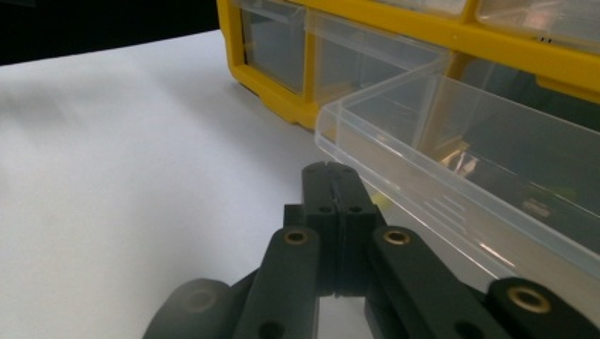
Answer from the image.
Q1. How far into the scene is the point at (449, 19), counting from the camera? [inches] Roughly is fine. Leave out the unit.
A1. 6

Q2. Measure the point at (378, 99) to the point at (520, 125), straight line. [inches] Roughly is fine. Leave out the unit.
A2. 3

Q3. From the point at (20, 202), how far is the point at (449, 19)? [inches] Roughly is fine. Leave out the unit.
A3. 12

Q4. Please estimate how far the point at (370, 293) lies from the point at (525, 120). [inches] Roughly is fine. Leave out the unit.
A4. 5

